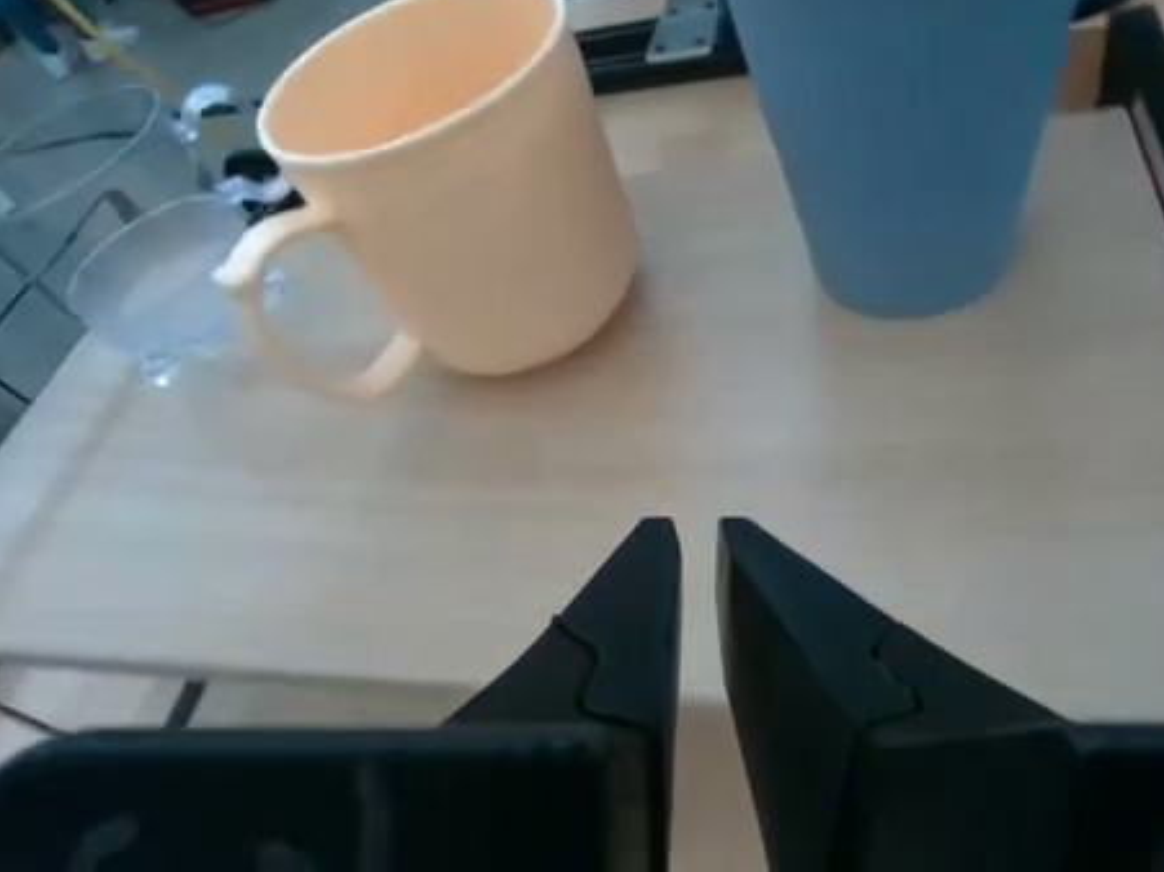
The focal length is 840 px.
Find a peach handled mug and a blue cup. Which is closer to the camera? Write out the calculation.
Peach handled mug: pixel (434, 138), depth ≈ 18.7 cm
Blue cup: pixel (904, 34), depth ≈ 15.8 cm
Comparison: 15.8 < 18.7
Closer to the camera: blue cup
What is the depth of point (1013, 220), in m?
0.212
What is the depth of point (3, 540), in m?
0.282
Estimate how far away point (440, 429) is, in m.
0.255
